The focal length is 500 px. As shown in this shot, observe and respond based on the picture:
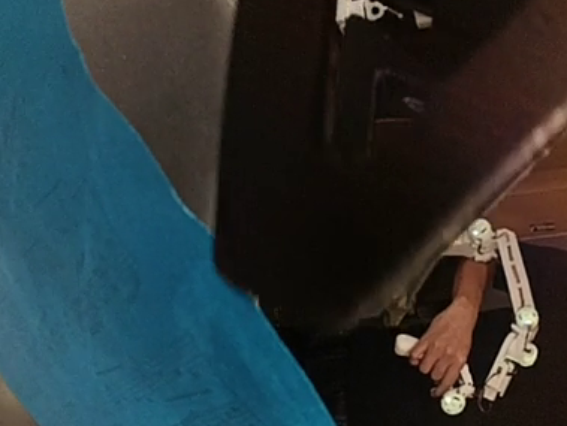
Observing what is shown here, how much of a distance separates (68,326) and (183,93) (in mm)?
576

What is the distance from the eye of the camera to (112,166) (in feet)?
0.282

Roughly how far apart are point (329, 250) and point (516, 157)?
0.018m

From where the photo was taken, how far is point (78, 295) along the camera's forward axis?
9.4 cm

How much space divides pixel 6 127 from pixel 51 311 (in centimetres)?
3.9

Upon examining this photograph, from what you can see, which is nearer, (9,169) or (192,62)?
(9,169)

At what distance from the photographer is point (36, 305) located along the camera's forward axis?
0.100m

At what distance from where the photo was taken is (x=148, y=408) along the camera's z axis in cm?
9.7

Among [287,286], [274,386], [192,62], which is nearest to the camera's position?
[287,286]

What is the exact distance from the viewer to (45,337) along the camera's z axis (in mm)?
102

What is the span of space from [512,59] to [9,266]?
10.3 cm

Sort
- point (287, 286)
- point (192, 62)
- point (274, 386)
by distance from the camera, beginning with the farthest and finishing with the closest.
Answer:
point (192, 62) > point (274, 386) > point (287, 286)

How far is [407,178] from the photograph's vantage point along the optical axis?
0.042 metres

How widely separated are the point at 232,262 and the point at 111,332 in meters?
0.059

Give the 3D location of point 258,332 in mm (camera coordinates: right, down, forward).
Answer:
(-4, 20, 83)

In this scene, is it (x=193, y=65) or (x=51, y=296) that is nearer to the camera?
(x=51, y=296)

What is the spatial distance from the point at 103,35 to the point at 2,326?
478 mm

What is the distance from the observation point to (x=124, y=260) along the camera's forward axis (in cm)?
8.9

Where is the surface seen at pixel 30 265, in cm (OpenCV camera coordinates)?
(-5.3, 1.0, 9.7)

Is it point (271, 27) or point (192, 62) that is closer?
point (271, 27)

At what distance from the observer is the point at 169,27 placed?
2.048 feet

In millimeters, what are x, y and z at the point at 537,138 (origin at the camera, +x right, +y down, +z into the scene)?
(22, -7, 39)

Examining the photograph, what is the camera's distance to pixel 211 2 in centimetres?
72.3
